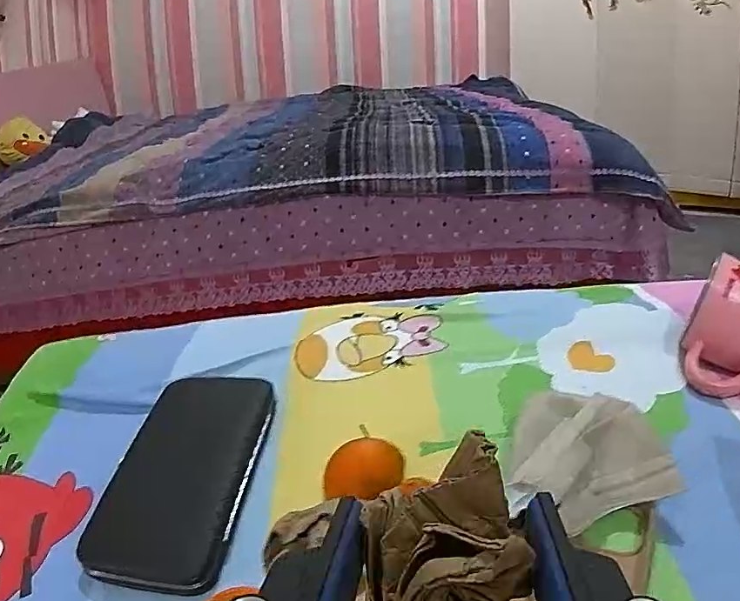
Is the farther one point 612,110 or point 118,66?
point 118,66

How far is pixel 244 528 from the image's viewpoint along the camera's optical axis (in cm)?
24.8

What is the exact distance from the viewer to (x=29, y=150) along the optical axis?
6.136 feet

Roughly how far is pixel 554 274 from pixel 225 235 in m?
0.679

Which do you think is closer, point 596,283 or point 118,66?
point 596,283

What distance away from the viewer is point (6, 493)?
0.918ft

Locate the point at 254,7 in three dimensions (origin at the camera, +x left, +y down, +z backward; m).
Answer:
(0.673, -1.626, -2.612)

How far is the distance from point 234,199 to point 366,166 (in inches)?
10.59

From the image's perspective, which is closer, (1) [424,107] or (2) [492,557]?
(2) [492,557]

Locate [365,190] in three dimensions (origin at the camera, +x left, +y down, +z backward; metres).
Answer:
(0.012, -0.213, -1.033)

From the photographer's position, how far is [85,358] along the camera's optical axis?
1.362 ft

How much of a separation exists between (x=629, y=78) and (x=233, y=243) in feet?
6.585

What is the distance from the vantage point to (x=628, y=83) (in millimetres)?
2144

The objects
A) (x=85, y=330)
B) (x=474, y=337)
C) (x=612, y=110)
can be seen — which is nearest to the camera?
(x=474, y=337)

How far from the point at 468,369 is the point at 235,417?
0.153m

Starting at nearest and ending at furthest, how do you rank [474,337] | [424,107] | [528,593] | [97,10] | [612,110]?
[528,593]
[474,337]
[424,107]
[612,110]
[97,10]

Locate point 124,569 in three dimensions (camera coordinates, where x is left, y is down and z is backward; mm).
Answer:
(121, 121, -213)

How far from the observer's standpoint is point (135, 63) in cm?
272.7

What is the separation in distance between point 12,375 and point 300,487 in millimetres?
1373

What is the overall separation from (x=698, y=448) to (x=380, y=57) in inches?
112.26

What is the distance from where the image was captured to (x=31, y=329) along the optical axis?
1.167m

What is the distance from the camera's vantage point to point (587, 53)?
2104 millimetres

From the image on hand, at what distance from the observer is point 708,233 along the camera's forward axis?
2024 mm
